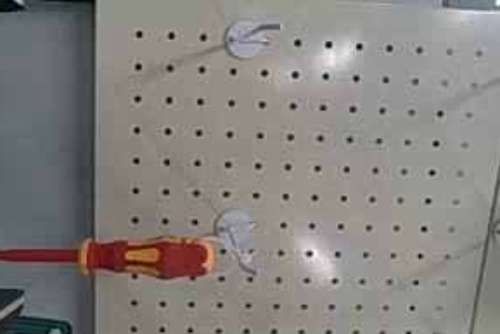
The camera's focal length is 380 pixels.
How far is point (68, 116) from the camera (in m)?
0.375
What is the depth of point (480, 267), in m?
0.387
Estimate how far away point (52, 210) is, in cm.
39.0
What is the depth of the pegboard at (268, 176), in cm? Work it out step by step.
Actual size ≈ 39.2 cm
Endpoints: (97, 173), (494, 181)
Size in pixels = √((494 − 97)² + (181 − 173)²) = 397 px
Depth = focal length × actual size ÷ size in pixels = 380 × 39.2 ÷ 397 = 37.5 cm
